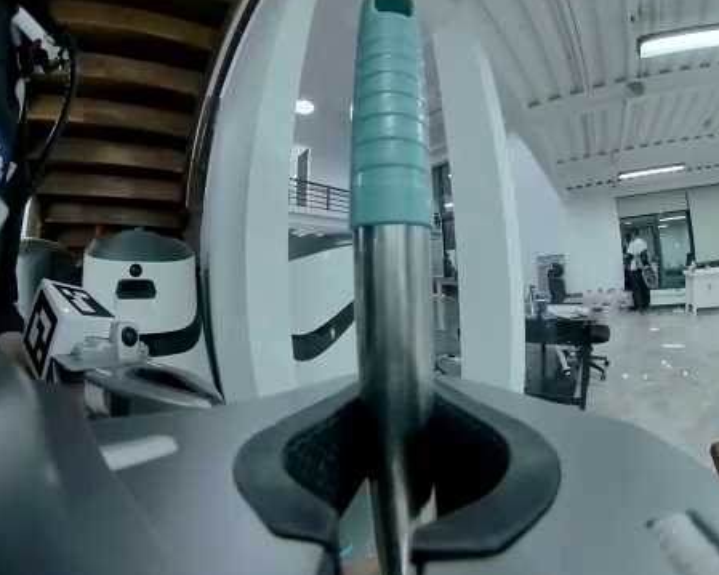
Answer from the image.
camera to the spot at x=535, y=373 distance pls I'd say 1.497 meters.
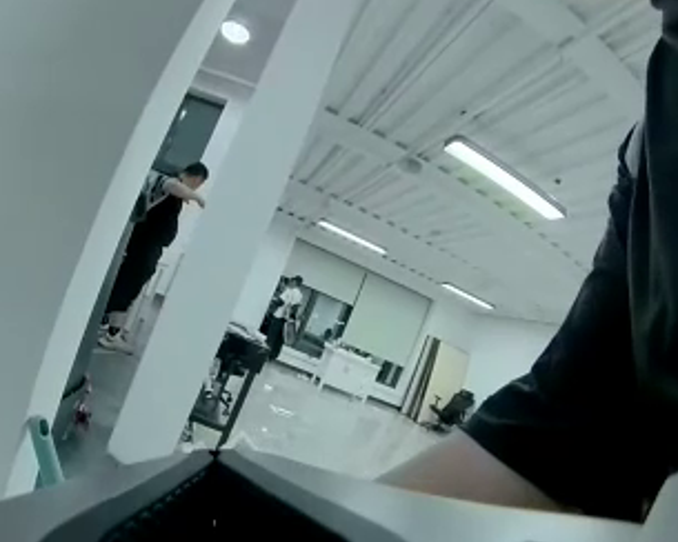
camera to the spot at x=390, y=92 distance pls I'd say 2.555 meters.
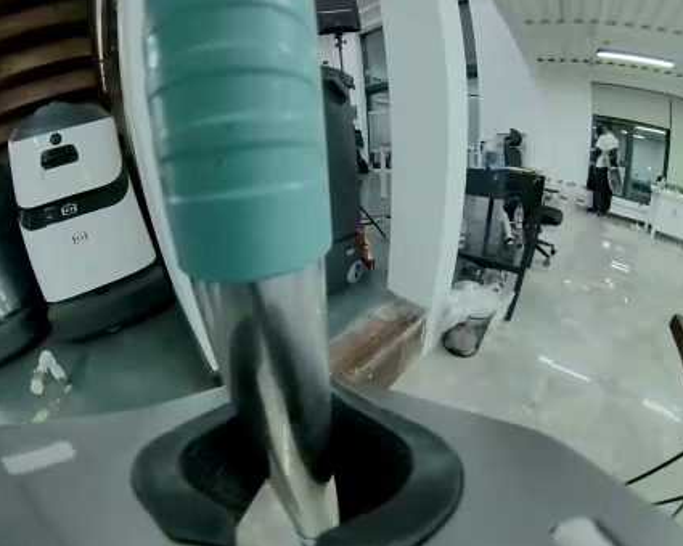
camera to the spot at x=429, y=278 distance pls I'd say 1.020 meters.
